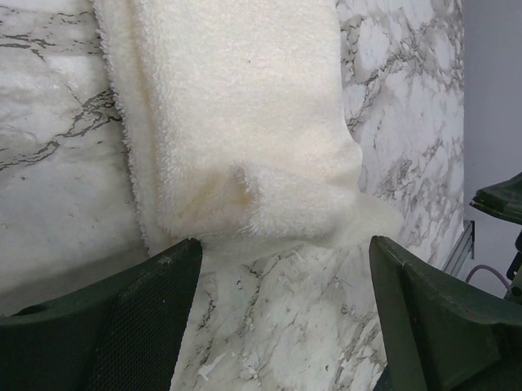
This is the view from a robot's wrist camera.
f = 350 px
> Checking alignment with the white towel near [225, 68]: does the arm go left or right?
left
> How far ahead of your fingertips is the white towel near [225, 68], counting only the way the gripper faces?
6.0 centimeters
